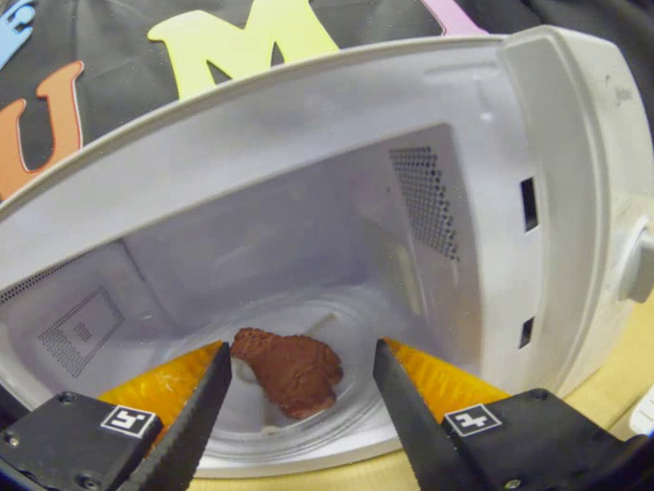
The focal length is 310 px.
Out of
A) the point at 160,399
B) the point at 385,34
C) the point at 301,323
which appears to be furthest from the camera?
the point at 385,34

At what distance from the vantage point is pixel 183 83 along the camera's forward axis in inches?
16.08

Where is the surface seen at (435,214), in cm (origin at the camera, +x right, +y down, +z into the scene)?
(5.2, -1.6, 13.6)

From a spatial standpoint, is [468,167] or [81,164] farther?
[468,167]

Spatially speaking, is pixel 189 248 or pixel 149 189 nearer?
pixel 149 189

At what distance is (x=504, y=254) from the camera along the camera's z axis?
10.9 centimetres

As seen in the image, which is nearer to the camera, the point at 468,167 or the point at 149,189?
the point at 149,189

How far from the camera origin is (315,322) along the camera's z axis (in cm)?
30.3

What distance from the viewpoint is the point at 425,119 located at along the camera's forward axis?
0.080m

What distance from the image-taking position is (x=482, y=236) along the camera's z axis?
105 millimetres

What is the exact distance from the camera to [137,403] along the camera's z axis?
7.6 cm

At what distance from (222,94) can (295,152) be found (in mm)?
27

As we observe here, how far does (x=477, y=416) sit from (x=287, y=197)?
12.34 inches

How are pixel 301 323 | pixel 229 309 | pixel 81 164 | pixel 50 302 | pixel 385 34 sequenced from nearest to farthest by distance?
pixel 81 164, pixel 50 302, pixel 301 323, pixel 229 309, pixel 385 34

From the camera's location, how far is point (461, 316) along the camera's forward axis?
0.483 feet

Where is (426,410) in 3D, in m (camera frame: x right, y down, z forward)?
(0.036, 0.065, 0.084)

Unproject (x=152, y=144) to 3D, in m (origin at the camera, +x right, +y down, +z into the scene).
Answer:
(-0.047, -0.031, 0.066)

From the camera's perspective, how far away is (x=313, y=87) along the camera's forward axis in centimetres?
7.0

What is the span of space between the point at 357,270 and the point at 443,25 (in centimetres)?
62.7

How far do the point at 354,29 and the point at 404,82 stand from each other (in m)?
0.555

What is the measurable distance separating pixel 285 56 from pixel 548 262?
53.7 cm

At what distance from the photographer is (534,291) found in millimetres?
119

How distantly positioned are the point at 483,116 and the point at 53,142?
0.627 meters
